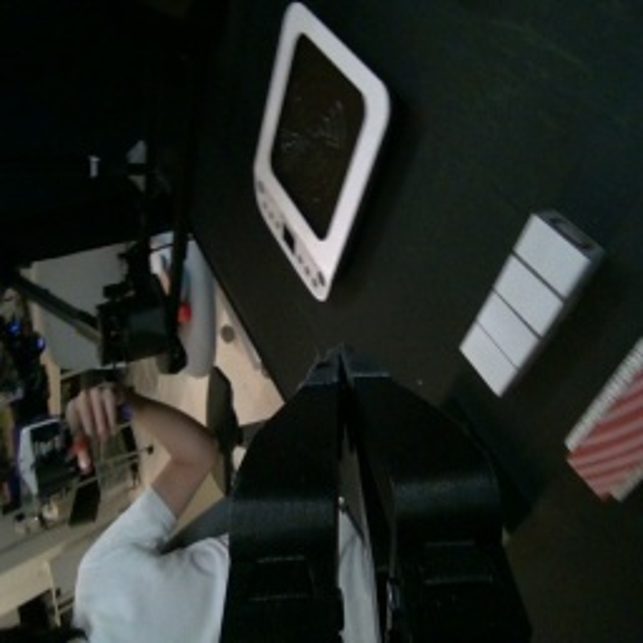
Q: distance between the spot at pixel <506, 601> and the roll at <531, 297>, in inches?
8.3 in
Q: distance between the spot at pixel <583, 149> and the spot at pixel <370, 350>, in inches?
8.6 in
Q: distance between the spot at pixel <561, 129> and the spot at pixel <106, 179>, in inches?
32.0 in
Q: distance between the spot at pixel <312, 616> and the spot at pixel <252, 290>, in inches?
20.6 in
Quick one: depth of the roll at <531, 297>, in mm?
246 mm
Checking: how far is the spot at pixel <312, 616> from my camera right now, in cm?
6.5 cm
